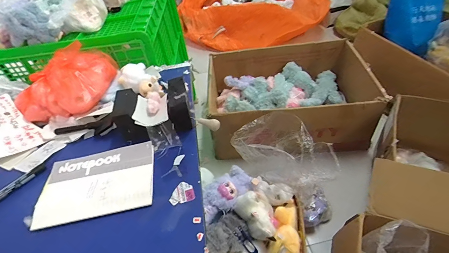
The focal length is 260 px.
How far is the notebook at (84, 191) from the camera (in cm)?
47.9
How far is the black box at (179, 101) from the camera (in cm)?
56.0
